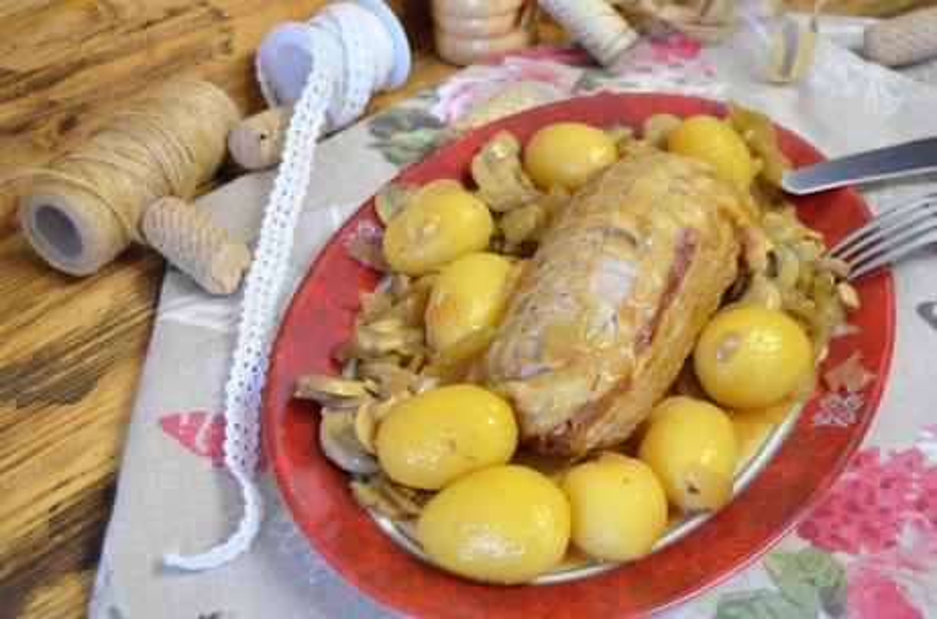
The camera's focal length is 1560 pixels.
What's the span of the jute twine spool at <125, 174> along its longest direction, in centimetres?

11.4 cm.

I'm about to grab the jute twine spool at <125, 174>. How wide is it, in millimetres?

56 mm.

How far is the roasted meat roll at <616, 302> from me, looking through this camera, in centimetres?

59.3 cm.

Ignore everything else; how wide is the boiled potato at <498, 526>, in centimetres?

4.0 cm.

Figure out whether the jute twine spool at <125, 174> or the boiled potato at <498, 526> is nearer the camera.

The boiled potato.

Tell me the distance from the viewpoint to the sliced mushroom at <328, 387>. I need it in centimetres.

60.8 cm.

